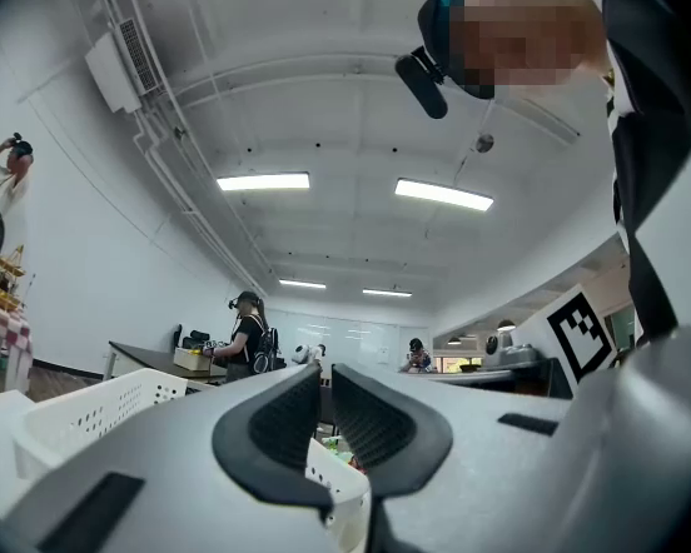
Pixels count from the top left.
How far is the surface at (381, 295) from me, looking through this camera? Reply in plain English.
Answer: The surface at (381, 295) lies at roughly 5.681 meters from the camera.
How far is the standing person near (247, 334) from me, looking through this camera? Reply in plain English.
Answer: The standing person near (247, 334) lies at roughly 1.397 meters from the camera.
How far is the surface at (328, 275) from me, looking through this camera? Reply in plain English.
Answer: The surface at (328, 275) lies at roughly 5.714 meters from the camera.
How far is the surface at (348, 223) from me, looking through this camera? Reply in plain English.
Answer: The surface at (348, 223) lies at roughly 3.723 meters from the camera.
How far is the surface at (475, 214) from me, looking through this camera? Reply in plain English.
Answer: The surface at (475, 214) lies at roughly 3.128 meters from the camera.
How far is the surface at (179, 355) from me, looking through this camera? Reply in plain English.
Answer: The surface at (179, 355) lies at roughly 1.200 meters from the camera.
